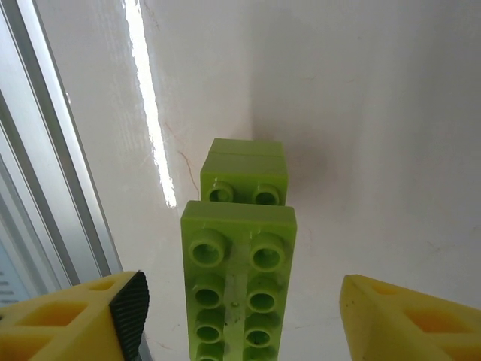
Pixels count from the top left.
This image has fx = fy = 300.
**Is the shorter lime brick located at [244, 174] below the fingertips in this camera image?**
No

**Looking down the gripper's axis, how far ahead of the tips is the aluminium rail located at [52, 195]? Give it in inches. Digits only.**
4.4

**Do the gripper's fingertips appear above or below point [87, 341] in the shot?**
Above

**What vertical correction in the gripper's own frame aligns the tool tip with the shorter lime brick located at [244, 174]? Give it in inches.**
1.1 up

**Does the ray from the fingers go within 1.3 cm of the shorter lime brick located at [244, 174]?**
No

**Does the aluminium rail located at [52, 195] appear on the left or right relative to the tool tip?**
left

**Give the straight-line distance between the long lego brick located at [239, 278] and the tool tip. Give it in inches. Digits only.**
0.1

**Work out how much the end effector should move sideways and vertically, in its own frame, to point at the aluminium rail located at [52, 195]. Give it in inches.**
5.3 left, 1.2 down

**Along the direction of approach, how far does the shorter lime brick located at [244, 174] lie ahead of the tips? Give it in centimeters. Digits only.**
2.5

